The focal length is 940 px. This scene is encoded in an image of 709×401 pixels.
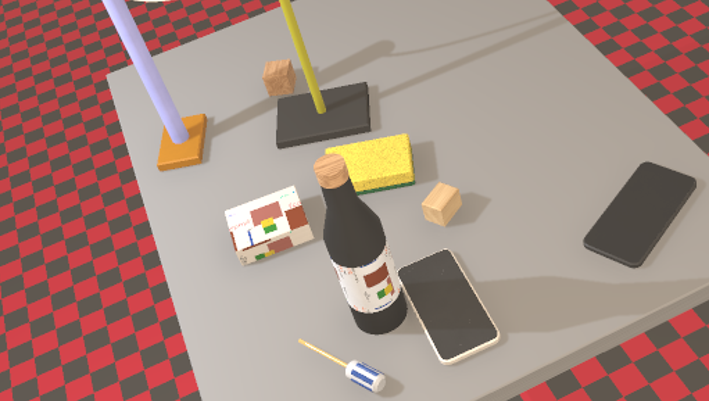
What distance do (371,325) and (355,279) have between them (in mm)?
79

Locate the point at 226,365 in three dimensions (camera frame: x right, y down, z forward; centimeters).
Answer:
(-13.8, 17.9, 104.6)

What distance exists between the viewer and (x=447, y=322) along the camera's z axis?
1.004m

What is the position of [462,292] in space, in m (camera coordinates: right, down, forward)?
(0.118, 0.100, 1.026)

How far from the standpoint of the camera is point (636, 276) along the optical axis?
995 millimetres

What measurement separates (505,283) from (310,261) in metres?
0.237

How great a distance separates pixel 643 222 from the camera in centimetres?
103.2

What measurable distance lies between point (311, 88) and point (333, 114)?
50mm

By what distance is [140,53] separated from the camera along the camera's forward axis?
1.198 m

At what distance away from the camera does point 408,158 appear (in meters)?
1.163

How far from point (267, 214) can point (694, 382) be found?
0.981 m

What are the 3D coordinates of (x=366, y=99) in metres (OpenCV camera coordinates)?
(0.017, -0.138, 1.283)

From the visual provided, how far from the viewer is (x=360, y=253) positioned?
93.0 cm

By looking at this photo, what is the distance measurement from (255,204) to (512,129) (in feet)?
1.108

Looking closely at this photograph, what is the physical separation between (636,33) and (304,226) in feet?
5.271

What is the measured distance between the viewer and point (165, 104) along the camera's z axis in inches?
49.54

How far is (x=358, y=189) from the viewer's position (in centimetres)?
116.9

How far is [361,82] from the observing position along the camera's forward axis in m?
1.308
